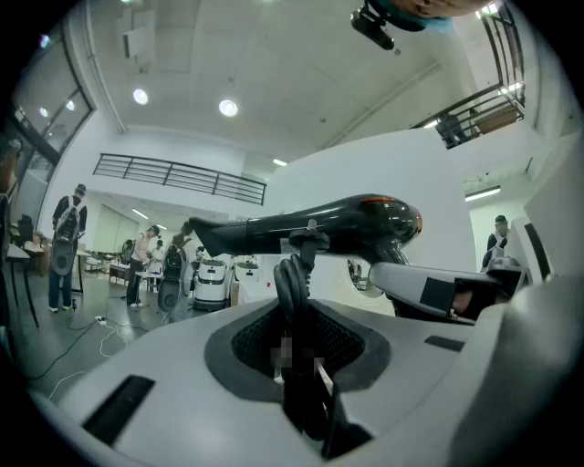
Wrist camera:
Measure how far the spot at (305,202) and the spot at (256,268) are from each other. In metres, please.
1.84 metres
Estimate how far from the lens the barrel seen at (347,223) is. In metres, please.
0.14 metres
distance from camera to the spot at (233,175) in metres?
3.60 metres
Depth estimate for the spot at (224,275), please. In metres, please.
2.72 metres
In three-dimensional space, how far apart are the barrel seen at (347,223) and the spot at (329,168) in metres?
1.51 metres
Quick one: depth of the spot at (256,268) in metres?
2.83 metres
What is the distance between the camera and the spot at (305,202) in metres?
1.78 metres
